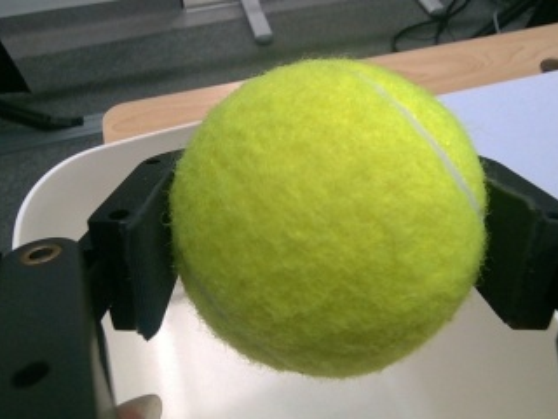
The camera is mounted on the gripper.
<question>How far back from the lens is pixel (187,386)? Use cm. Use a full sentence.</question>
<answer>Pixel (187,386) appears at a camera distance of 25.0 cm.</answer>
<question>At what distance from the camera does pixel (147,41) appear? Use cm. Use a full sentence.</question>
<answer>The estimated depth of pixel (147,41) from the camera is 149.9 cm.</answer>
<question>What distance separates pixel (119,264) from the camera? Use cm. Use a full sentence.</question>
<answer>Seen from the camera, pixel (119,264) lies at a depth of 7.9 cm.</answer>
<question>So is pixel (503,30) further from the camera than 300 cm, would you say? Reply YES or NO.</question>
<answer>NO</answer>
